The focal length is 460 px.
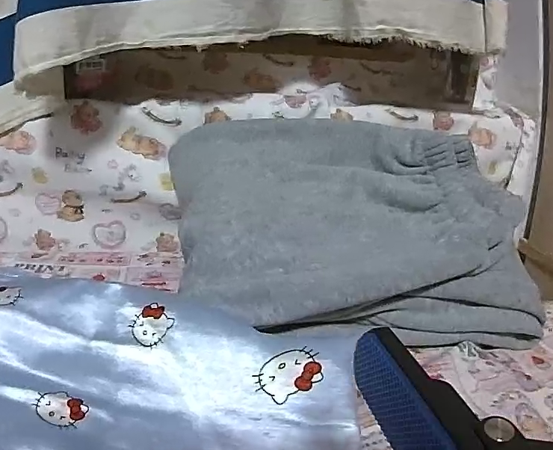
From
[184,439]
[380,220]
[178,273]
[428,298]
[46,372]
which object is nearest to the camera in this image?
[184,439]

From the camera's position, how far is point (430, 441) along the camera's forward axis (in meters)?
0.08

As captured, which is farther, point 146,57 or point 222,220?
point 146,57

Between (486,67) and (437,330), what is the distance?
388mm

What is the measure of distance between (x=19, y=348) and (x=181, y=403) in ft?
0.38

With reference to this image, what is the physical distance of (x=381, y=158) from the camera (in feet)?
1.32

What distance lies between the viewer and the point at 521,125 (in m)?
0.52

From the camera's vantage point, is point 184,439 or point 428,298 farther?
point 428,298

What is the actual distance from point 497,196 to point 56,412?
35.1 centimetres

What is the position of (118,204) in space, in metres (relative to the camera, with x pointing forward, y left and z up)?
(0.443, 0.158, 0.020)

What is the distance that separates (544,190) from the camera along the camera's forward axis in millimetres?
530

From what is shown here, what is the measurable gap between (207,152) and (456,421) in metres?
0.34

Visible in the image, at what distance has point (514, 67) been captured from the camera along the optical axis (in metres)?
0.52

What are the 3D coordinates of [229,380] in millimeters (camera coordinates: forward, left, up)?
(220, 21, -77)

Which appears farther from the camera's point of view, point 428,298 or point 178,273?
point 178,273

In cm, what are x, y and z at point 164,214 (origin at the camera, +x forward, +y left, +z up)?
(45.5, 11.2, 1.1)

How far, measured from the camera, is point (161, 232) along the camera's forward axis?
1.521ft

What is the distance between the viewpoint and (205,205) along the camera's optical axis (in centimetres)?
33.8

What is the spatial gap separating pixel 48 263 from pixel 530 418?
1.365 ft

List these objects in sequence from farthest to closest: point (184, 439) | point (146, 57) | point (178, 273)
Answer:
1. point (146, 57)
2. point (178, 273)
3. point (184, 439)

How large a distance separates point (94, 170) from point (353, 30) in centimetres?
29.1

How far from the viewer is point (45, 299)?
271 millimetres

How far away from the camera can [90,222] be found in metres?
0.45
